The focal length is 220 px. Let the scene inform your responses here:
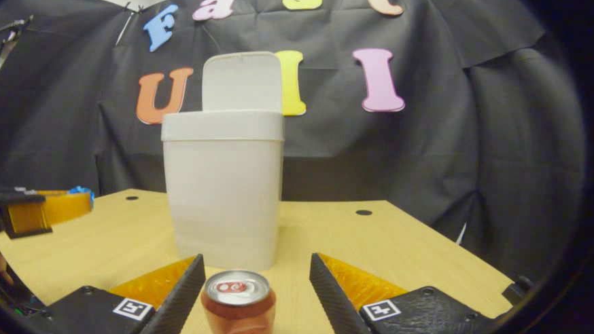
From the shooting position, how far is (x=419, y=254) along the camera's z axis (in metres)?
0.368

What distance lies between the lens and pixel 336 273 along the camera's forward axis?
11.9cm

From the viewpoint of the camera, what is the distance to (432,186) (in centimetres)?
73.6

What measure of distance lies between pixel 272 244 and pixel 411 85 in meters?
0.778

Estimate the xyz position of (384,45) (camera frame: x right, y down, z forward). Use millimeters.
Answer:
(375, -542, 690)

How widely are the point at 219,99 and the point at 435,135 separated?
0.765m

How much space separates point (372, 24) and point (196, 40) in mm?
817

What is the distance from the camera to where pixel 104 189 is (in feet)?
2.748

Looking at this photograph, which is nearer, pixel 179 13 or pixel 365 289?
pixel 365 289

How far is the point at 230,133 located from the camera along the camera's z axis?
0.950ft

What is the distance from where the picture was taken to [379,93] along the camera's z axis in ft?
2.330

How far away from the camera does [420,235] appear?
455 millimetres

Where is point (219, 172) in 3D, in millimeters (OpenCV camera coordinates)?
(-111, 9, 296)

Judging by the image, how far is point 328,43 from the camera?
0.746m

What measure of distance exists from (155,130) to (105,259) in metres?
0.739

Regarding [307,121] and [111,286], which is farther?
[307,121]

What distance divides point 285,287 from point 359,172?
57.5 cm

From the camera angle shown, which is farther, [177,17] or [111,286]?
[177,17]

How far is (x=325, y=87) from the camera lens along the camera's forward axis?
0.755 metres

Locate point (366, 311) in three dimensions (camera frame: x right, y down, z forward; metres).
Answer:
(0.033, 0.069, 0.069)

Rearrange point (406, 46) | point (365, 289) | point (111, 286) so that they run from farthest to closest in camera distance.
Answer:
point (406, 46)
point (111, 286)
point (365, 289)

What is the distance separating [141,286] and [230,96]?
1.571 feet

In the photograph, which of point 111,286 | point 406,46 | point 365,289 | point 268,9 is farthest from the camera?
point 268,9
